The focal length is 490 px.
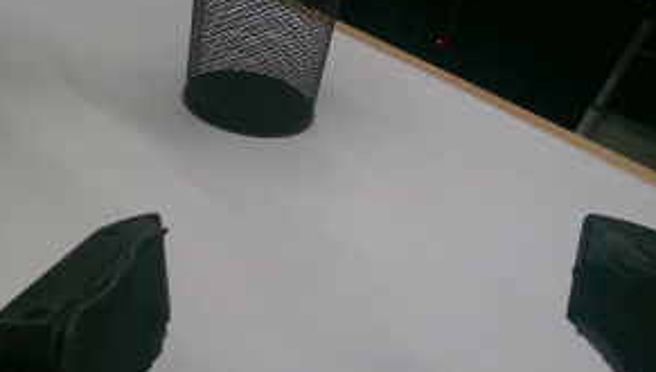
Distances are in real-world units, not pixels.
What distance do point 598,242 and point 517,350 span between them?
0.123 meters

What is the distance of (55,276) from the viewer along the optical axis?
2.75 inches

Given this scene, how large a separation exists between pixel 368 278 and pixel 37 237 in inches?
5.13

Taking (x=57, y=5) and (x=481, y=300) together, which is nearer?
(x=481, y=300)

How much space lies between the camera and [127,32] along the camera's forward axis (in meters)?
0.374

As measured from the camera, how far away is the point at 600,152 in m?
0.459

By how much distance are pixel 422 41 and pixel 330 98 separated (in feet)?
5.789

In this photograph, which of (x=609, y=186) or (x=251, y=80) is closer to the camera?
(x=251, y=80)

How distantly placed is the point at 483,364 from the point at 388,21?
1.765m

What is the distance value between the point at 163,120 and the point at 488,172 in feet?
0.665

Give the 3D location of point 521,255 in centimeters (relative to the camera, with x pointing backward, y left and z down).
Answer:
(-24.8, -9.9, 3.6)

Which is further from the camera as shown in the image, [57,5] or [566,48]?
[566,48]

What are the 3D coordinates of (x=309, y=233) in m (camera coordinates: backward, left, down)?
(-0.223, 0.008, 0.022)

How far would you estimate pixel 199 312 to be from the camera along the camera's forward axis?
6.74 inches

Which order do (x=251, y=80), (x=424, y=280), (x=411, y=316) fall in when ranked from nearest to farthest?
(x=411, y=316) → (x=424, y=280) → (x=251, y=80)

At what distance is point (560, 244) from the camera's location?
10.43 inches

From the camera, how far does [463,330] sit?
0.635ft

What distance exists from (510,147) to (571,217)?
0.278 ft

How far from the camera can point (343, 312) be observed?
0.187 meters

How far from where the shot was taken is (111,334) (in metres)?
0.069

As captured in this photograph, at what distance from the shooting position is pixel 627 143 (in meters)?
1.542

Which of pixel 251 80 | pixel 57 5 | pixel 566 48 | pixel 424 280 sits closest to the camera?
pixel 424 280

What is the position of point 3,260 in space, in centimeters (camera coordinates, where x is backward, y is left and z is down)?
(-17.0, 11.4, 2.6)
